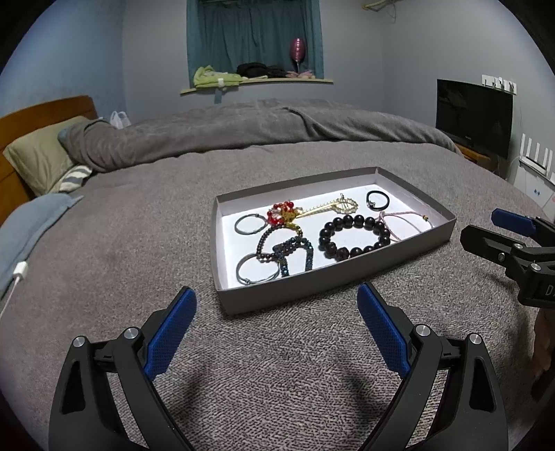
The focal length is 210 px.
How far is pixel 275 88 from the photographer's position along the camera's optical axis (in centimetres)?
188.4

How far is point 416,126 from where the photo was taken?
69.9 cm

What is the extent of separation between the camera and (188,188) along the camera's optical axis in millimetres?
434

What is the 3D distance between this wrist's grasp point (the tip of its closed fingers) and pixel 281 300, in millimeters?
56

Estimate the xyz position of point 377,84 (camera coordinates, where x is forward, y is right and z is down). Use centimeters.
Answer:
(191.1, 119.3, -172.6)

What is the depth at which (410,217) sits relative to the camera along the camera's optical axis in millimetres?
274

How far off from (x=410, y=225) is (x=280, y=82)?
2.214 metres

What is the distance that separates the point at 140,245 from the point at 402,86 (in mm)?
2445

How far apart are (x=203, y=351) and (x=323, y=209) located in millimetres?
246

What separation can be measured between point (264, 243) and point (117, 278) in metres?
0.203

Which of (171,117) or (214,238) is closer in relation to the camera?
(214,238)

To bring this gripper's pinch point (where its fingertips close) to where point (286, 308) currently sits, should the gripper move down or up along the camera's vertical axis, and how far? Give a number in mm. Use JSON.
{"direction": "down", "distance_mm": 35}

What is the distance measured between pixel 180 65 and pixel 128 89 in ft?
2.043

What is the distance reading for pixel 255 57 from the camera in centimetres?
205.0

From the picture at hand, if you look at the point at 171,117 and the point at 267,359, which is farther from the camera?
the point at 171,117

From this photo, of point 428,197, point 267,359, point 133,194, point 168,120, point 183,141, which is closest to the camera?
point 267,359

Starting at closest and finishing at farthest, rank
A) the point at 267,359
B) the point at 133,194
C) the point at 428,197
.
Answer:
the point at 267,359
the point at 428,197
the point at 133,194

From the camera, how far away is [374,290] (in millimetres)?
98

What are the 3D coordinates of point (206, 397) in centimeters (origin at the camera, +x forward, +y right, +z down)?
(10.8, -4.9, 11.6)

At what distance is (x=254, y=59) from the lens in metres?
2.059

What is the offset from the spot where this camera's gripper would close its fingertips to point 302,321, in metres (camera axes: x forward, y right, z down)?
(0.038, 0.021, 0.042)

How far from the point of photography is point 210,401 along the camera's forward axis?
0.105m

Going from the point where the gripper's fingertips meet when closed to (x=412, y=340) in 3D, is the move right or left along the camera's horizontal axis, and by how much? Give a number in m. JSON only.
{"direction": "right", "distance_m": 0.053}

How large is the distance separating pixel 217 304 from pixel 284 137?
628 mm

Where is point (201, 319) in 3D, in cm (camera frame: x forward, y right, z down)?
(17.4, -7.0, 8.1)

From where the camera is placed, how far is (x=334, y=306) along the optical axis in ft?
0.580

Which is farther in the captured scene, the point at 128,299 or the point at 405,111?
the point at 405,111
